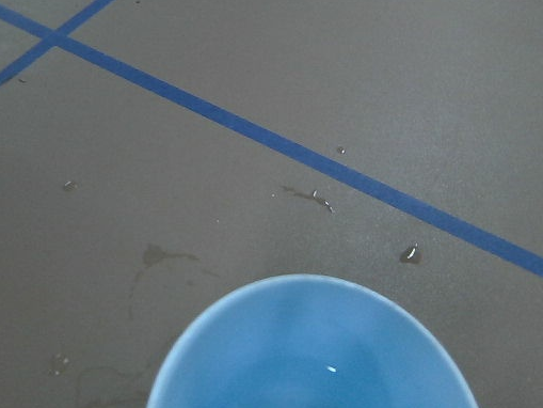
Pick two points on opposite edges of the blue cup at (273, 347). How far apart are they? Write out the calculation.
True size ≈ 6.6 cm
Edge pixels: (173, 347), (442, 347)
Apparent size = 442 - 173 = 269 px
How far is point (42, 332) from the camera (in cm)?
20.1
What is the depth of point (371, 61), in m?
0.302
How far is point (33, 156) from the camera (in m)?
0.254
